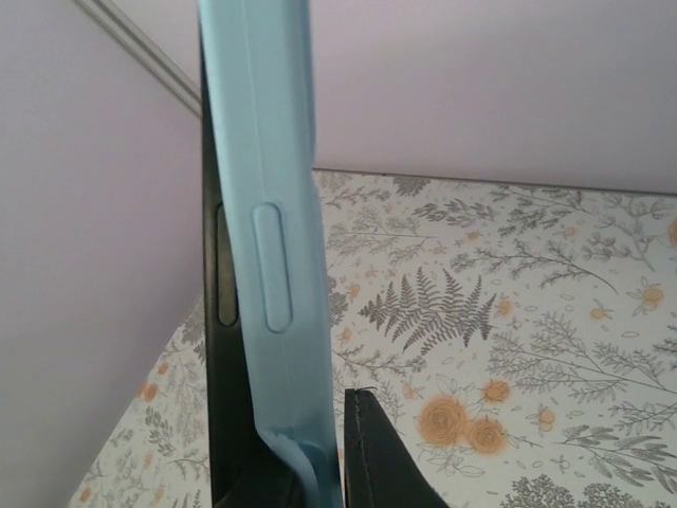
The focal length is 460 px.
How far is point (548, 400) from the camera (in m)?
0.37
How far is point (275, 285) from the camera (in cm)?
6.1
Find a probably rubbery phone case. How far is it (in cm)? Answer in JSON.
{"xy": [255, 31], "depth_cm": 5.3}
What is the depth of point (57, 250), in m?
0.65
